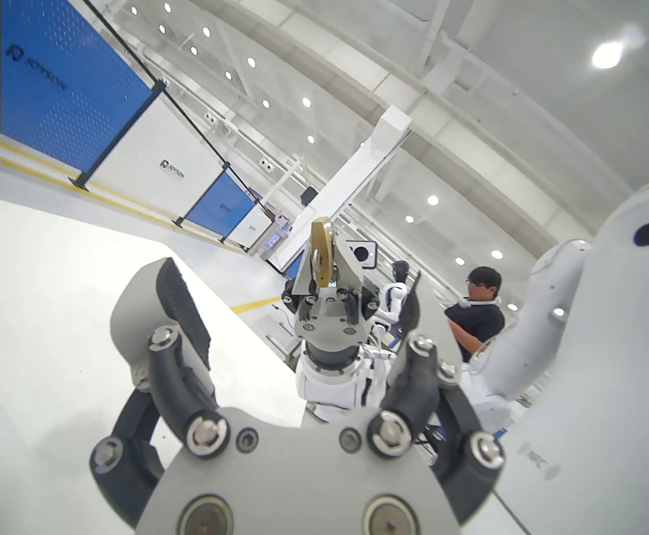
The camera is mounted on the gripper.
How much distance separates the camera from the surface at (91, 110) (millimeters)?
1678 mm.
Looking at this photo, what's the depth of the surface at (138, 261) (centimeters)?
51.1 cm.
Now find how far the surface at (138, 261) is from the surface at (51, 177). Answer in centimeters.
210.9 cm.
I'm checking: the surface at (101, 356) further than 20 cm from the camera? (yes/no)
Yes.
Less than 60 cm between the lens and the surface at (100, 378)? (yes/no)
Yes.
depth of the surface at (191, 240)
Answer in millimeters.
3239 mm.
